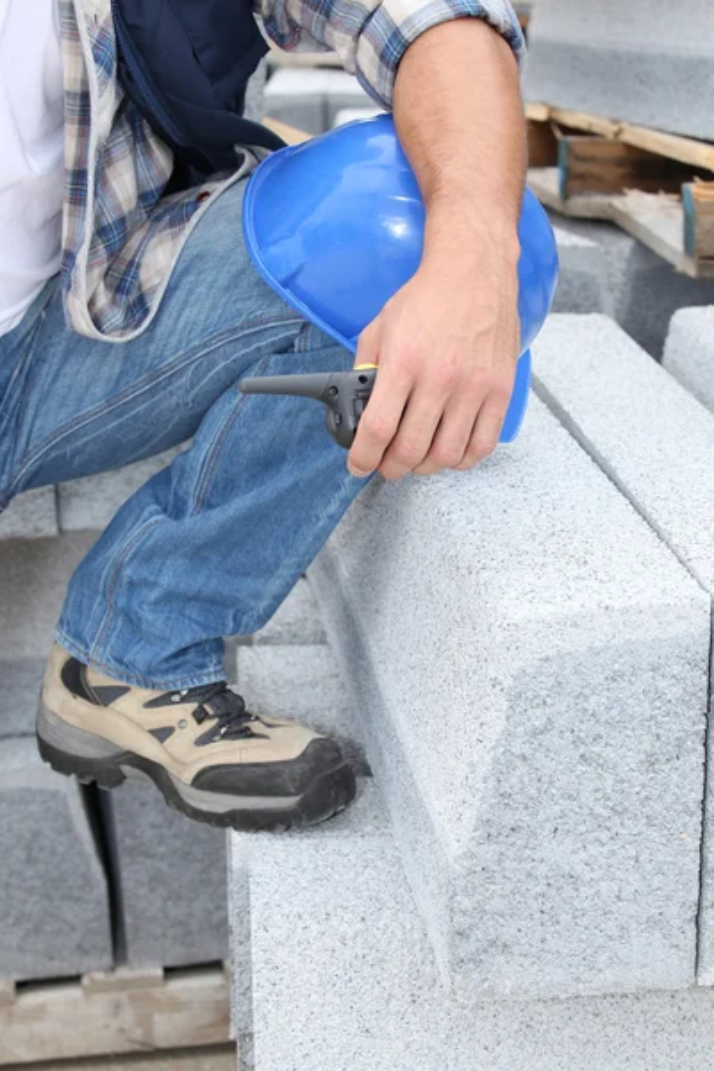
Before I go further, how long is the work boot located at (x=191, y=748)? Round it.
Answer: around 1 foot
In this picture, how far from the camera is the work boot located at (x=191, y=748)? Round it.
Answer: Maybe 6 feet.
Would the work boot located at (x=191, y=748) make it through a 0.5 feet-wide passage?
Answer: yes
